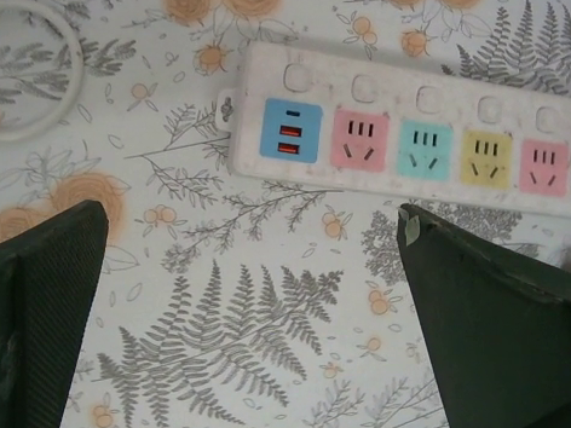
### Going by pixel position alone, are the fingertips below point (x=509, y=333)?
No.

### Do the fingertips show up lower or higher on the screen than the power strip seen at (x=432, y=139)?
In the photo, the fingertips appear lower than the power strip seen at (x=432, y=139).

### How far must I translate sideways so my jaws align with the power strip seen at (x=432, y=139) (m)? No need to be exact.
The sideways correction needed to align the end effector with the power strip seen at (x=432, y=139) is 0.11m to the right.

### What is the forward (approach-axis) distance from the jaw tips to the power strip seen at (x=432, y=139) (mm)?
The approach-axis offset between the TCP and the power strip seen at (x=432, y=139) is 111mm.

